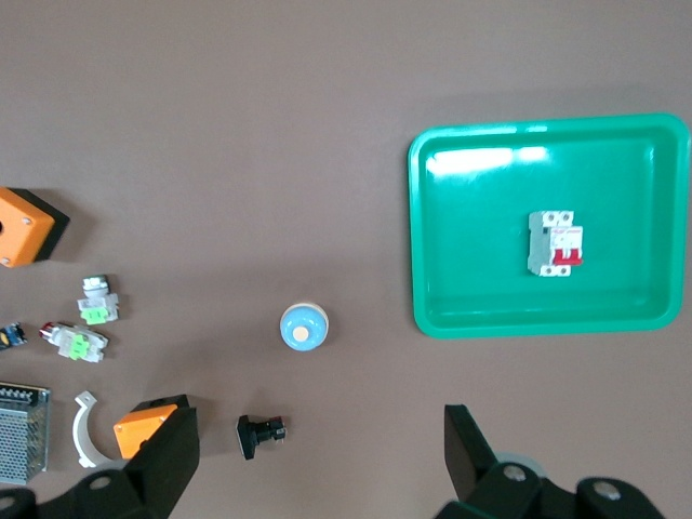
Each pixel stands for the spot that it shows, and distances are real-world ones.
straight-line distance the spot at (181, 17) to the spot at (473, 200) - 43.6 centimeters
range to the spot at (489, 160) - 53.0 centimeters
the spot at (295, 401) distance to camera - 58.8 centimeters
the spot at (181, 17) distance from viewpoint - 52.1 centimeters
depth to the spot at (580, 142) - 52.2 centimeters
